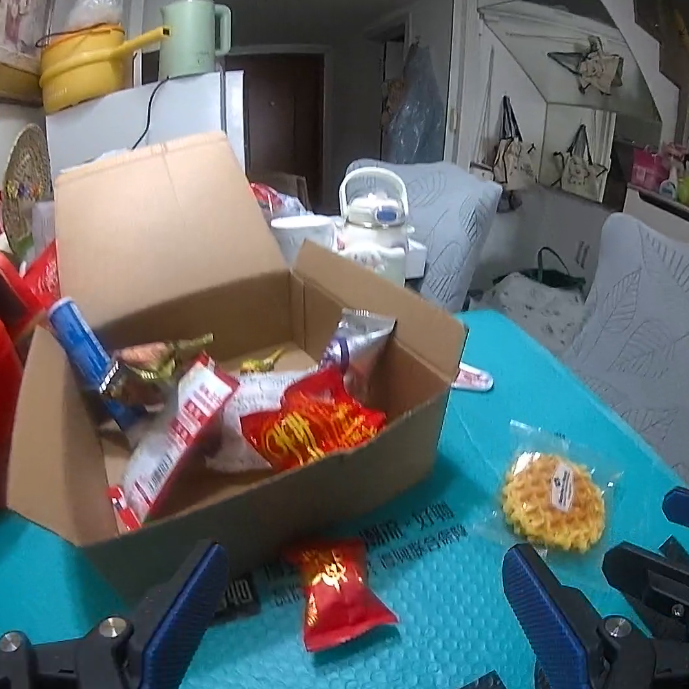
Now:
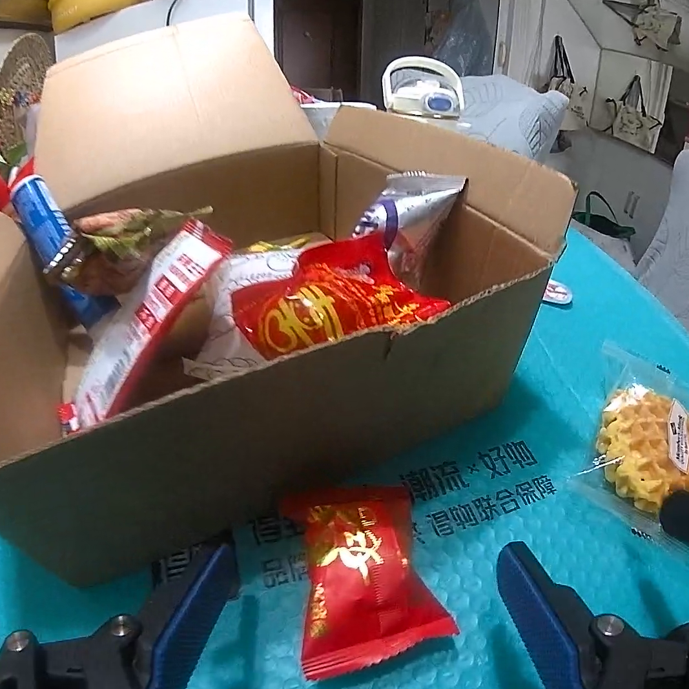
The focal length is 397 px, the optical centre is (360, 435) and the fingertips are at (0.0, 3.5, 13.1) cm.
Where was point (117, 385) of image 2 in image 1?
[162, 479]
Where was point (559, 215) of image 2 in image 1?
[456, 348]
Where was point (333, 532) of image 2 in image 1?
[317, 566]
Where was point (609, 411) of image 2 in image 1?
[509, 474]
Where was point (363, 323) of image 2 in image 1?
[328, 435]
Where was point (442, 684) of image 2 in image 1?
[393, 657]
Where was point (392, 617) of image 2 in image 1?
[356, 612]
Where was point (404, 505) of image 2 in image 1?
[361, 549]
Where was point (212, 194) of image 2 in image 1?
[208, 313]
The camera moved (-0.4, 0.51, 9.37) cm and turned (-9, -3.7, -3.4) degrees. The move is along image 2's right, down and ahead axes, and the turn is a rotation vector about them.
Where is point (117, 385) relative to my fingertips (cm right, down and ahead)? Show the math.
Match in image 1: (162, 479)
Lens distortion: too large to triangulate
Depth by eye ≈ 16.0 cm
Right of the camera ≈ -11.4 cm
Down from the camera ≈ -2.4 cm
From the fingertips = (right, down, depth) - fingertips = (-11.4, -2.4, 16.0) - (0.0, 3.5, 13.1) = (-11.4, -5.9, 2.9) cm
Is that point where the fingertips would close? no
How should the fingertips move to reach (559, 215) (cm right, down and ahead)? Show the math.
Match in image 1: (456, 348)
Lens distortion: too large to triangulate
Depth by eye ≈ 13.1 cm
Right of the camera ≈ 8.2 cm
Down from the camera ≈ -9.2 cm
From the fingertips = (right, down, depth) - fingertips = (8.2, -9.2, 13.1) - (0.0, 3.5, 13.1) = (8.2, -12.7, 0.0) cm
Is that point where the fingertips would close? no
